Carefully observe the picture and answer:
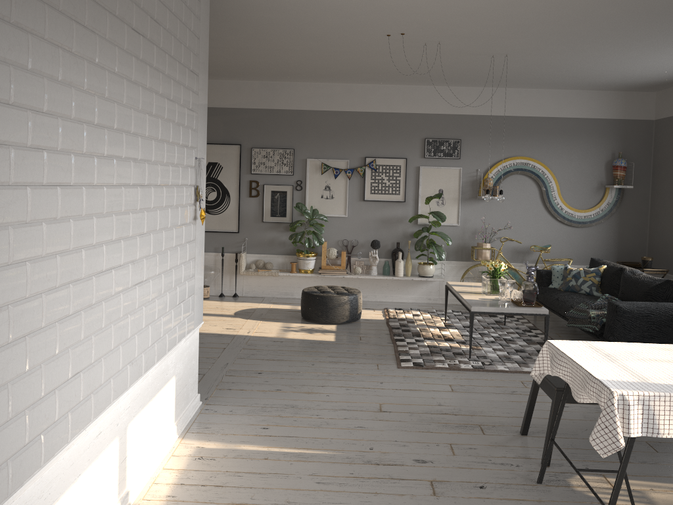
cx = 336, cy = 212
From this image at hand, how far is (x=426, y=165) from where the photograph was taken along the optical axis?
8.03 metres

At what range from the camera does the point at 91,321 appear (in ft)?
7.60

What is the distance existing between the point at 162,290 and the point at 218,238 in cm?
499

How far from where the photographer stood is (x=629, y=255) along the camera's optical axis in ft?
26.3

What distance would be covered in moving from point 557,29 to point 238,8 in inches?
107

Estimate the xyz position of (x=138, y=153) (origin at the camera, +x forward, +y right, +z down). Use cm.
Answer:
(277, -94, -28)

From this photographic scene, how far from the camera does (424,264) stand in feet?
26.2

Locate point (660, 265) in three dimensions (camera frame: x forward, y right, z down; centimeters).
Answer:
(765, 427, 69)

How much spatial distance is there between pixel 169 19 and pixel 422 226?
5.49 metres

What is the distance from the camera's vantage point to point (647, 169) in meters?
7.96

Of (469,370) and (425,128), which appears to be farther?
(425,128)

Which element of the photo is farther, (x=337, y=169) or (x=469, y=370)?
(x=337, y=169)

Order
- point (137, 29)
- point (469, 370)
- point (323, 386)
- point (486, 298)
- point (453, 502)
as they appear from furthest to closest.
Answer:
point (486, 298) > point (469, 370) > point (323, 386) > point (453, 502) > point (137, 29)

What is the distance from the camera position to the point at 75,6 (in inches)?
82.7

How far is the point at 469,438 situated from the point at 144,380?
2053 millimetres

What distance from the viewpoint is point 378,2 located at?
14.6 ft

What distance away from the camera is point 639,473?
333 centimetres

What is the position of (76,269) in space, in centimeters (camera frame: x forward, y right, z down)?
(218, -97, 21)

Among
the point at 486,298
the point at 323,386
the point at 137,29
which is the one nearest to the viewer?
the point at 137,29

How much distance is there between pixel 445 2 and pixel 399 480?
3.33 metres

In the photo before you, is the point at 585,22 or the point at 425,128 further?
the point at 425,128

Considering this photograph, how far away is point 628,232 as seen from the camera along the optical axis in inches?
315

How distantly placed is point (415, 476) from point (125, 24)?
274 cm
